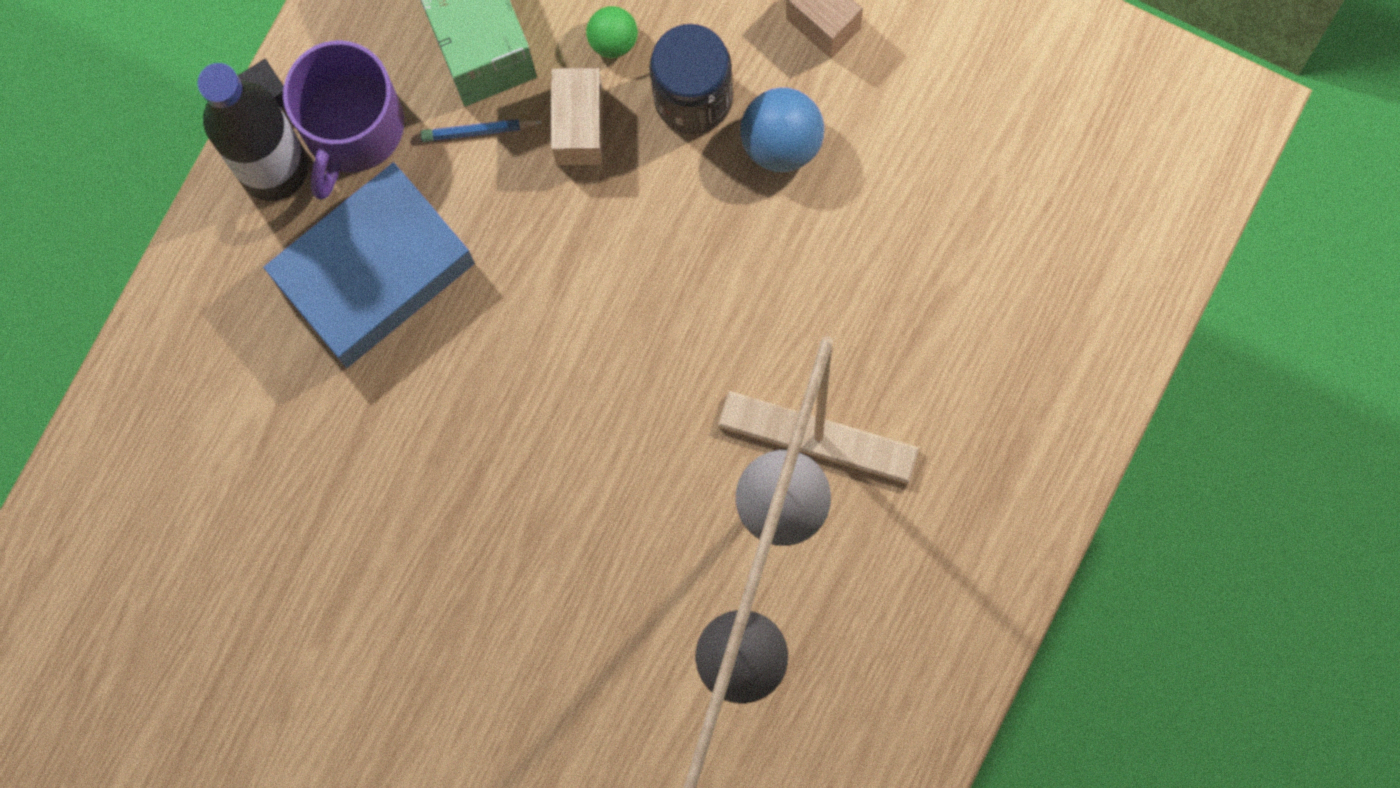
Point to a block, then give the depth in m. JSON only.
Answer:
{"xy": [577, 116], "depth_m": 2.249}

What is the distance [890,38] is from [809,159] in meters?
0.139

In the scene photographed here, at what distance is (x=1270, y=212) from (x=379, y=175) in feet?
4.064

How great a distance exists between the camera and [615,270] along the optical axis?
2276 millimetres

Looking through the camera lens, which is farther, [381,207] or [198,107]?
[198,107]

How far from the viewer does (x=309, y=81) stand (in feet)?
7.474

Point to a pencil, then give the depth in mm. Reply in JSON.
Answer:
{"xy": [475, 129], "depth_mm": 2292}

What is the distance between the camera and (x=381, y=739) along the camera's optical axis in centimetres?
220.8

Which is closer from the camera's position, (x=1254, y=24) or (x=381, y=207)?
(x=381, y=207)

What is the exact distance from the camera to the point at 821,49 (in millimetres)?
2304

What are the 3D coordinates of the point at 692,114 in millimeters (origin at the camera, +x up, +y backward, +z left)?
(224, -2236, 6)

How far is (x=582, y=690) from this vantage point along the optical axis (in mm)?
2211

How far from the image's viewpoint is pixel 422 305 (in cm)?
227.0

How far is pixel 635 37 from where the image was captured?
228.6cm

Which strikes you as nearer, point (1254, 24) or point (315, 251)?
point (315, 251)

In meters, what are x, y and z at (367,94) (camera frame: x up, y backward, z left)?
(0.248, -2.306, 0.275)

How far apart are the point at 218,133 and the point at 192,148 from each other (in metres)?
1.034

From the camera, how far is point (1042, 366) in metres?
2.251

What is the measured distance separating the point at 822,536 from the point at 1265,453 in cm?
97.6
